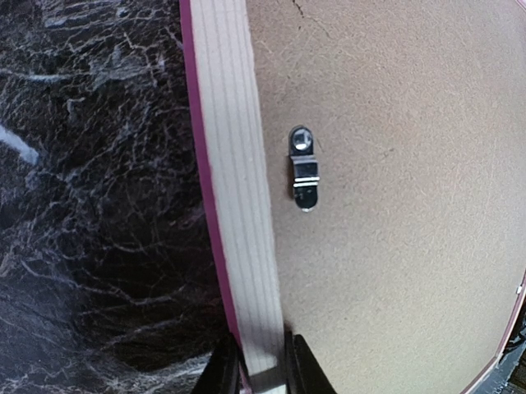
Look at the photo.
Q1. left shift needed to align gripper with the small metal clip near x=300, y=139? Reply YES or NO.
A1. NO

Q2. Please tell me how far I should go up or down in the gripper's own frame to center on the small metal clip.
A2. up 6.8 cm

Q3. From where this photo was taken, how far away is the small metal clip?
A3. about 8.6 cm

